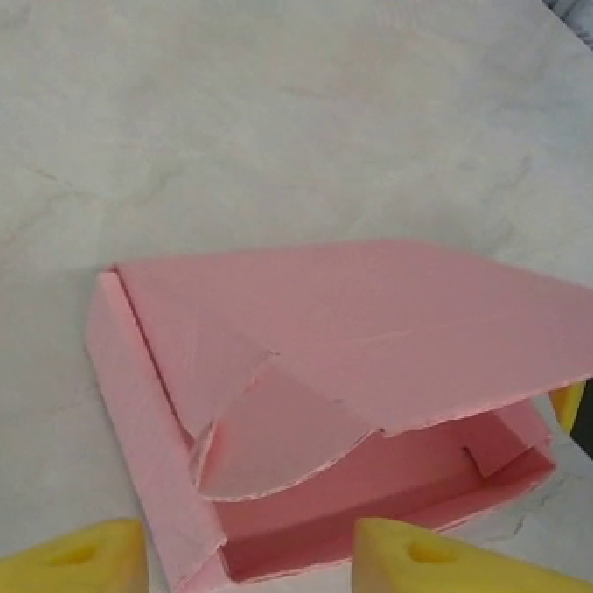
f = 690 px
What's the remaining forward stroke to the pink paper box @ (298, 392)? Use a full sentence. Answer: Ignoring sideways offset, the pink paper box is ahead of the fingertips along the tool axis by 51 mm.
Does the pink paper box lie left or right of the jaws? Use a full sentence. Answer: Measured against the claw, the pink paper box lies right.
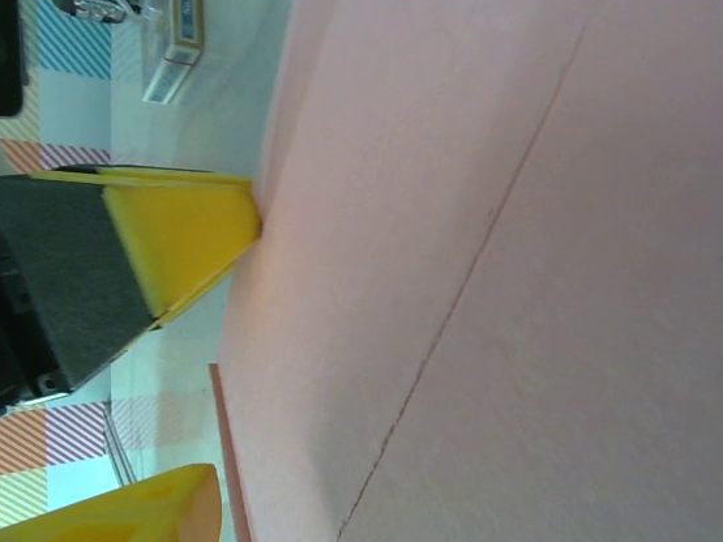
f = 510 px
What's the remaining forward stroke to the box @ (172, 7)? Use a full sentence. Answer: Ignoring sideways offset, the box is ahead of the fingertips along the tool axis by 279 mm.
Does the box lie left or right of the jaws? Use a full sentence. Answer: Measured against the claw, the box lies left.
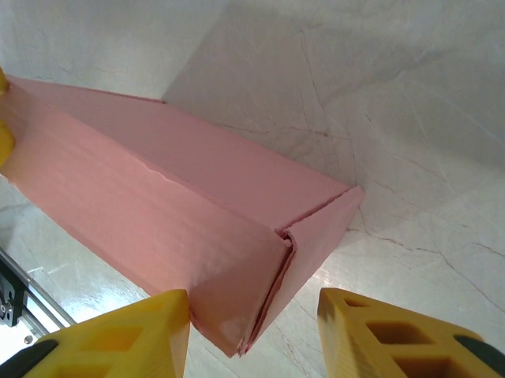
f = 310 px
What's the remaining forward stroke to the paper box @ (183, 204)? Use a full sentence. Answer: Ignoring sideways offset, the paper box is ahead of the fingertips along the tool axis by 14 mm.
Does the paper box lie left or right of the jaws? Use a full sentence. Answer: Measured against the claw, the paper box lies left.
